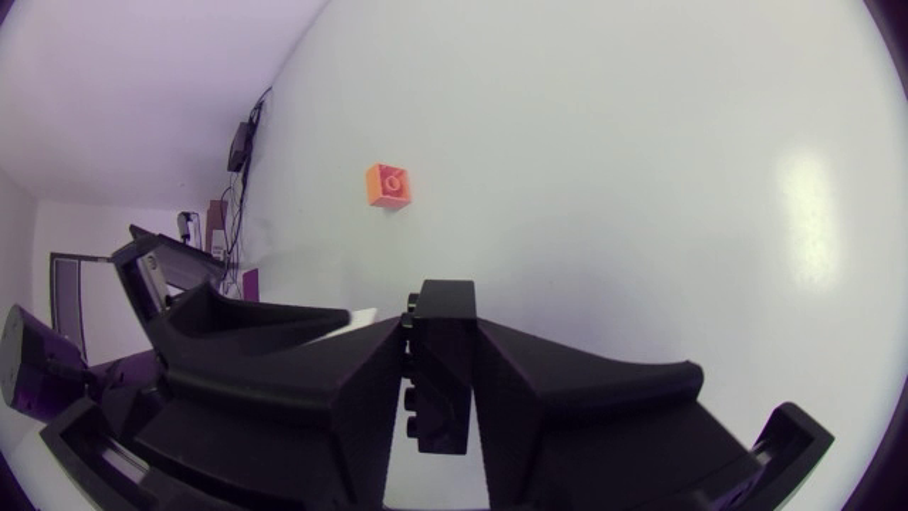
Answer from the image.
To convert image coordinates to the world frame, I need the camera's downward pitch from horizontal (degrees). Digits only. 46
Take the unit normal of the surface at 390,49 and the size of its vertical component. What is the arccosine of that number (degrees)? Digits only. 0
